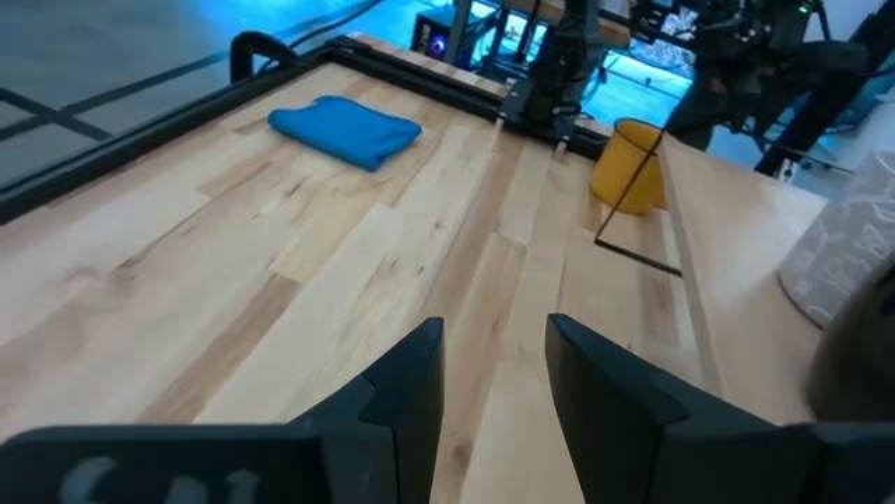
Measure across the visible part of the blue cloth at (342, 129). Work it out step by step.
Physical size ≈ 15.4 cm
Edges: (284, 109), (400, 149)
Size in the image = √((400 - 284)² + (149 - 109)²) = 123 px
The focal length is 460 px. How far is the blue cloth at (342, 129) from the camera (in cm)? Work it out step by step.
Distance from the camera = focal length · physical size / size in the image = 460 · 15.4 / 123 = 57.6 cm
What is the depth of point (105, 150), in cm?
42.5
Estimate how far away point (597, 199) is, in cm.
65.2
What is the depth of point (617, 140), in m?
0.61
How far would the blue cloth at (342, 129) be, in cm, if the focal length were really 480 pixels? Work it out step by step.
Distance from the camera = focal length · physical size / size in the image = 480 · 15.4 / 123 = 60.1 cm
